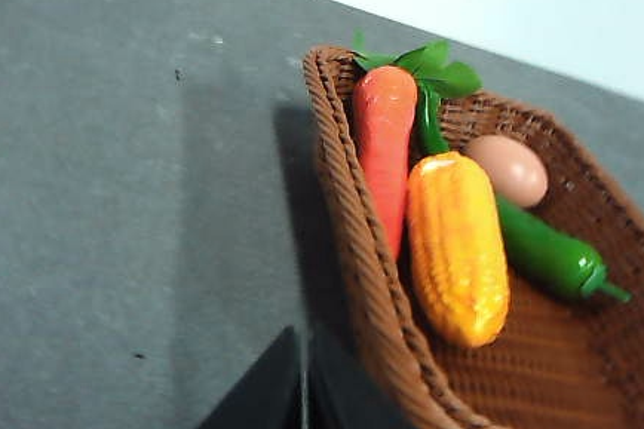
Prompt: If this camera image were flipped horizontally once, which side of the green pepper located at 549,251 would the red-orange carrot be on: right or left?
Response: right

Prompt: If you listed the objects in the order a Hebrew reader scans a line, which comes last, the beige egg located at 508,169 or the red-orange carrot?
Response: the red-orange carrot

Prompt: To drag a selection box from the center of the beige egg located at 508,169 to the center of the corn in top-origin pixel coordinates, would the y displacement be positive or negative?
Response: positive

